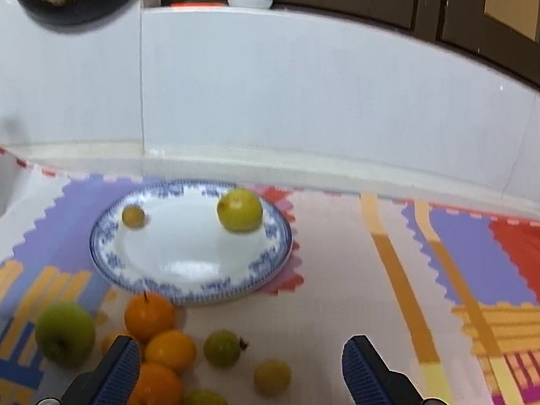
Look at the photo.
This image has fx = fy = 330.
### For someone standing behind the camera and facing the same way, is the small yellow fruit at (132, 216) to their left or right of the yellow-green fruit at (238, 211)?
Left.

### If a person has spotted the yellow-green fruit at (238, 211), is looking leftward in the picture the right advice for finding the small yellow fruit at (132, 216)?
Yes.

